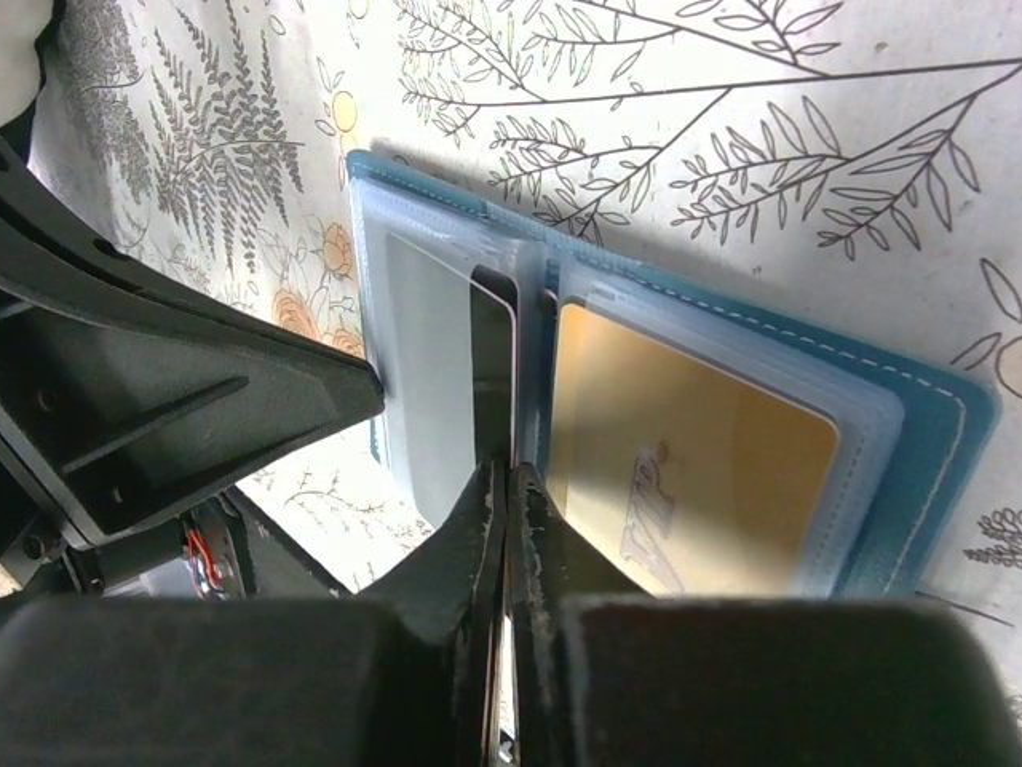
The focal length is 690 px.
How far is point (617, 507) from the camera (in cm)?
13.7
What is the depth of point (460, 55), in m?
0.153
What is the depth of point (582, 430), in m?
0.137
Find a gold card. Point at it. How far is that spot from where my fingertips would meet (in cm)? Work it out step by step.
Where the fingertips would meet: at (509, 476), depth ≈ 14.9 cm
Gold card: at (692, 456), depth ≈ 12.1 cm
Forward = object depth - fingertip depth = 12.1 - 14.9 = -2.8 cm
Right of the fingertips ≈ 3.2 cm
Down from the fingertips ≈ -0.7 cm
Distance = sqrt(forward^2 + right^2 + down^2) = sqrt((-2.8)^2 + 3.2^2 + (-0.7)^2) = 4.3 cm
